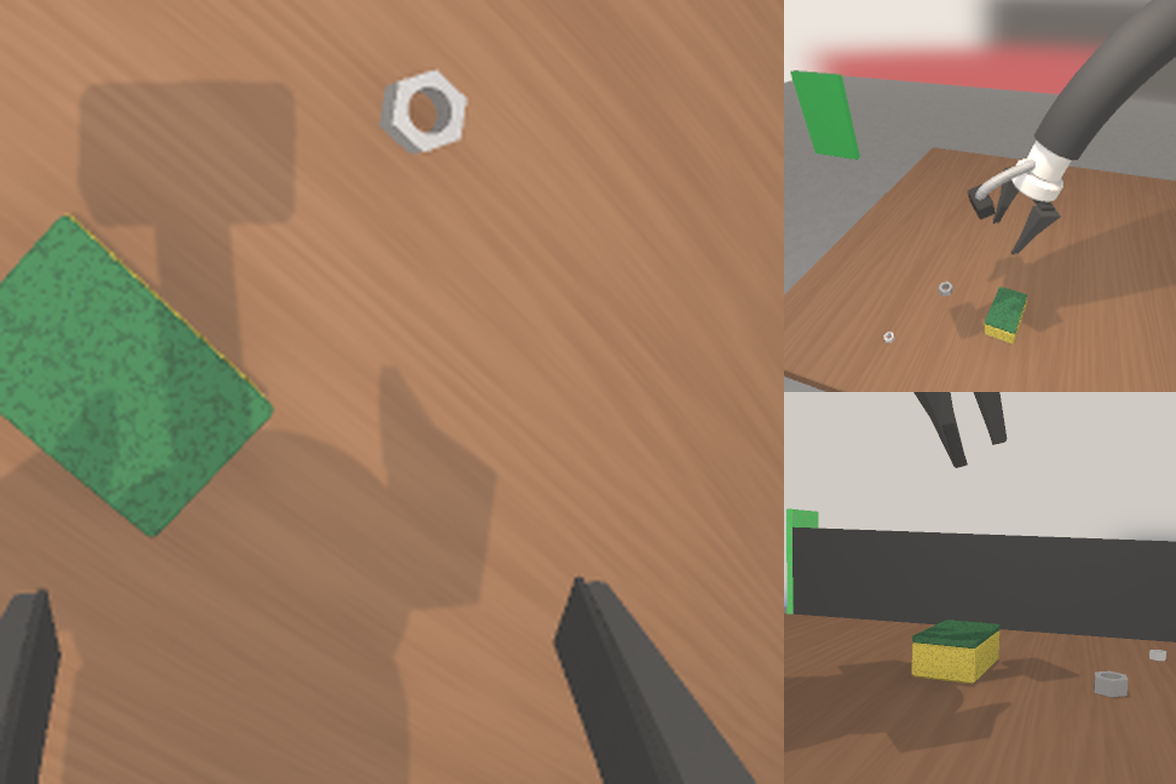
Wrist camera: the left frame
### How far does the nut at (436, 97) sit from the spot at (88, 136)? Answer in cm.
12.2 centimetres

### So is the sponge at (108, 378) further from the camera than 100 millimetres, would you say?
Yes

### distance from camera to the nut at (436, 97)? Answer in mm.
285 millimetres

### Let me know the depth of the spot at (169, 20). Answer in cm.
25.3 centimetres

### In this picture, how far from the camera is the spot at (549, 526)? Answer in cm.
34.9 centimetres

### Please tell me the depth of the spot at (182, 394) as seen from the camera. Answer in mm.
246 millimetres

